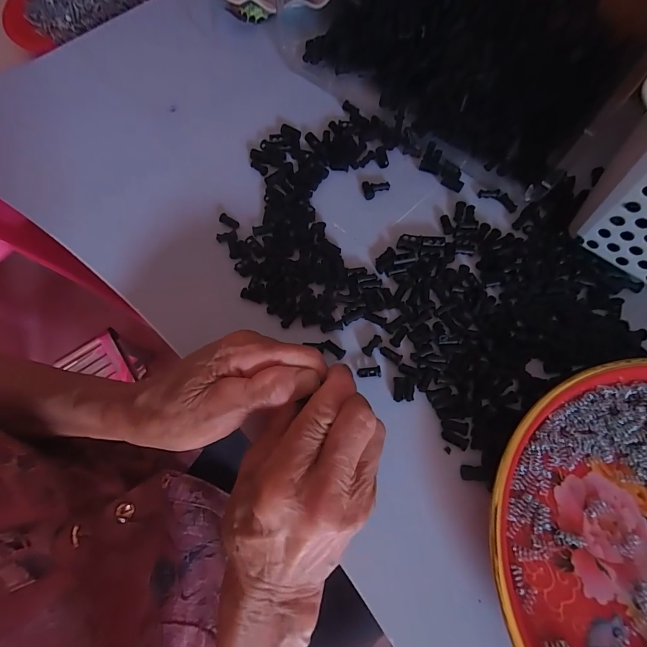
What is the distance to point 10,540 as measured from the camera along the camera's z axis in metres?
0.176

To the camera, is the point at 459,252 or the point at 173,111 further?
the point at 173,111

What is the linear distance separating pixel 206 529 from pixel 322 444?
242mm

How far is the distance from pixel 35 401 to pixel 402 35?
0.428 m

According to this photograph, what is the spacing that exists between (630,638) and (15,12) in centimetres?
95.3

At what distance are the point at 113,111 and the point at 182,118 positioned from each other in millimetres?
95

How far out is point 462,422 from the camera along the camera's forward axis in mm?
234

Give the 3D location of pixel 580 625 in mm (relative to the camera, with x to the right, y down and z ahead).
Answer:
(138, 162, 191)

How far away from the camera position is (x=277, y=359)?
0.197 meters

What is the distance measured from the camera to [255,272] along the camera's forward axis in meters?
0.285

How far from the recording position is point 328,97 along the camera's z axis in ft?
1.158

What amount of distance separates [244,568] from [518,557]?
15.2cm

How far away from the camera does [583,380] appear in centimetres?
21.7

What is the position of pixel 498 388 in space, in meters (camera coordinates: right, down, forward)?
(0.118, 0.044, 0.241)

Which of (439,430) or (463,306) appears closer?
(439,430)

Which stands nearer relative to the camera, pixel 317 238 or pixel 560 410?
pixel 560 410

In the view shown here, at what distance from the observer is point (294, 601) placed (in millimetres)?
186

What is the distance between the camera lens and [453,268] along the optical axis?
276 mm

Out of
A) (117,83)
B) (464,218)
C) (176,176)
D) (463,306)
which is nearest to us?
(463,306)

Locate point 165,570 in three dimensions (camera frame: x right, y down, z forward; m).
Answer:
(-0.138, 0.215, 0.311)

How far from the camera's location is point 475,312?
0.262 m

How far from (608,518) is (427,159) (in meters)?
0.289

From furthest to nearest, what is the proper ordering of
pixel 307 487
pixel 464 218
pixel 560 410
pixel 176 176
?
pixel 176 176 → pixel 464 218 → pixel 560 410 → pixel 307 487
